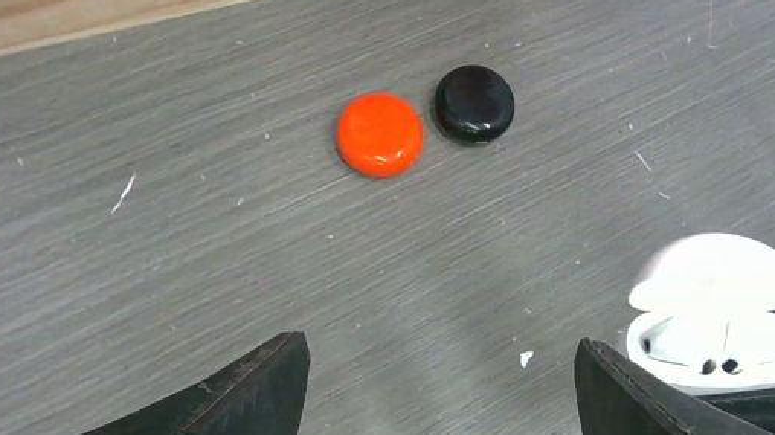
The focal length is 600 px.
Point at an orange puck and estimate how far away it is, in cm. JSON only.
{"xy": [379, 135], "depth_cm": 33.7}
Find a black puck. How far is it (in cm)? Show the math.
Location: (473, 104)
Opposite edges: (434, 103), (514, 103)
Apparent span = 514 − 434 = 80 px
Real span ≈ 4.8 cm
Distance = focal length × real span ÷ apparent span = 600 × 4.8 ÷ 80 = 36.0 cm
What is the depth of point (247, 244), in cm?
32.9
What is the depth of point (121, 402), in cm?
30.0
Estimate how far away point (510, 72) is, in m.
0.383
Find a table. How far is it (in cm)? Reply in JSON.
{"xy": [188, 263], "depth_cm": 32.1}
